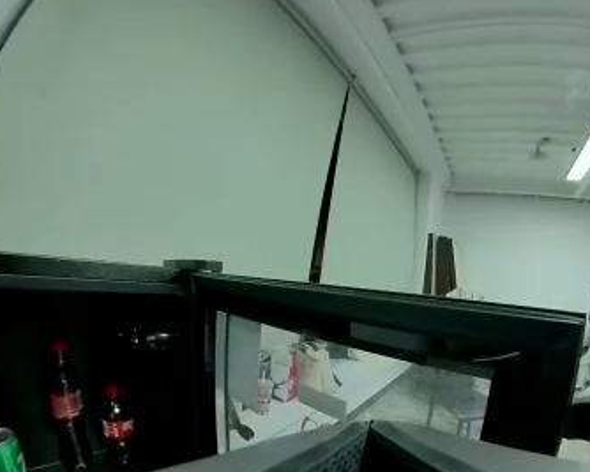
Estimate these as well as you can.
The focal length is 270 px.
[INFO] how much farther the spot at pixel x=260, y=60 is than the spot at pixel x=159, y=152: 0.33 m
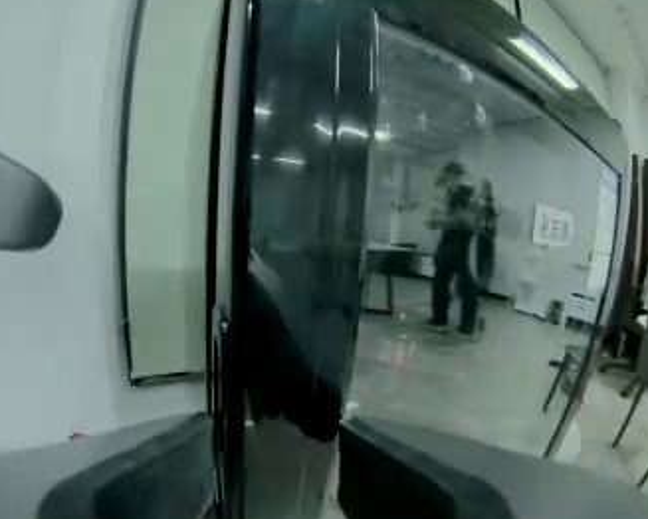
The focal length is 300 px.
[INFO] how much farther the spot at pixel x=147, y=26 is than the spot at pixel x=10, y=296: 0.15 m
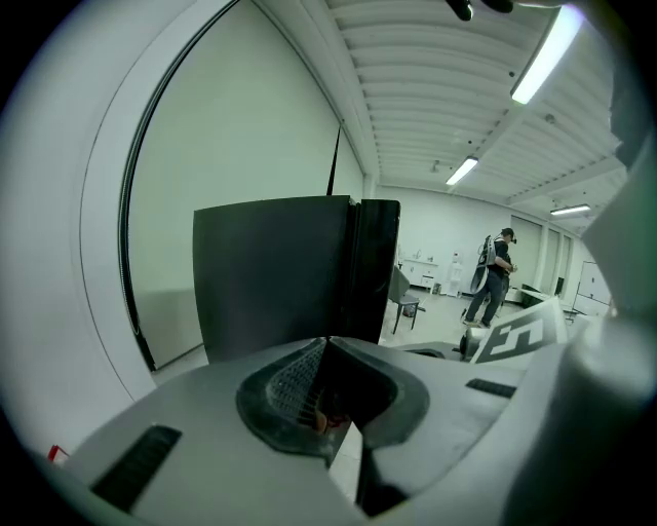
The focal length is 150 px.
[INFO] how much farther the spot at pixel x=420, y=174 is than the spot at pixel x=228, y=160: 2.67 m
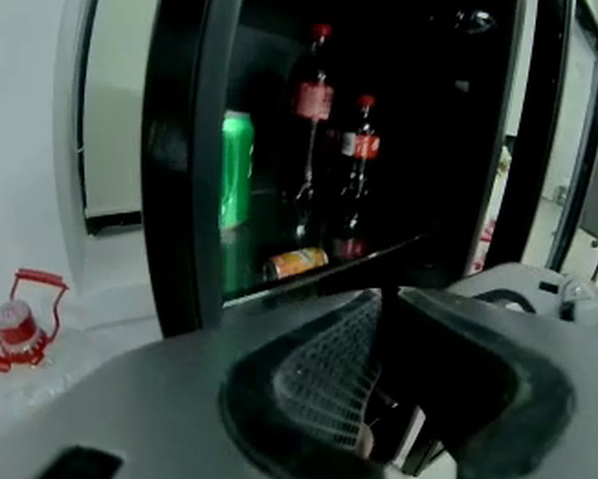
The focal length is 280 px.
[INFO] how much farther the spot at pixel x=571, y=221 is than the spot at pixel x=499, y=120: 0.18 m
